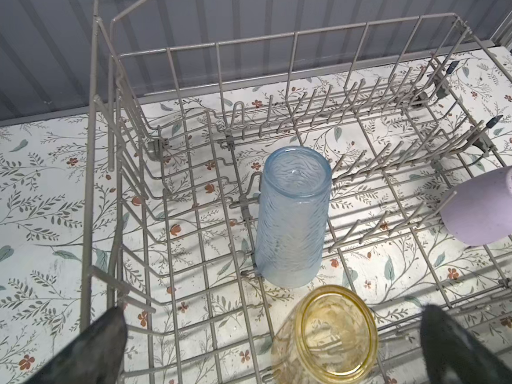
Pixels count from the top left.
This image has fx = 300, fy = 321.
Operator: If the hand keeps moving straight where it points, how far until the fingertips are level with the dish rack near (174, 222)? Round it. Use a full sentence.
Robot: The fingertips would come level with the dish rack near (174, 222) after a forward move of 28 cm.
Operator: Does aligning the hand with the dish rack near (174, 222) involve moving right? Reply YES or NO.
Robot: NO.
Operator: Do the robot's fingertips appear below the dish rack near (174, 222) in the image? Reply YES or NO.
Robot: YES.
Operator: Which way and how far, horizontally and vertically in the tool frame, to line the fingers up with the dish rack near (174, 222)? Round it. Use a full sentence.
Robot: To line the gripper up with the dish rack near (174, 222) in its own frame, it should move 14 cm left and 18 cm down.
